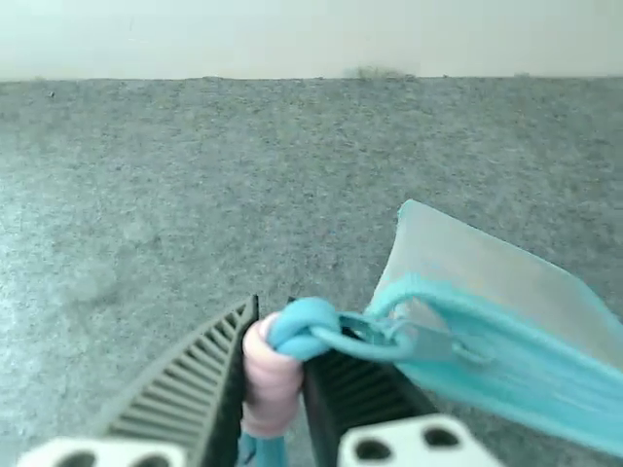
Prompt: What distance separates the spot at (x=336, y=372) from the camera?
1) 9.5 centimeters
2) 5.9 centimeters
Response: 1

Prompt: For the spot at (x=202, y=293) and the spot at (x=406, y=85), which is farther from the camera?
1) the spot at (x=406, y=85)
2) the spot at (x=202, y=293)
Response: 1

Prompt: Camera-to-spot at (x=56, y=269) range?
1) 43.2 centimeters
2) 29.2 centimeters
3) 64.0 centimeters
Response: 2

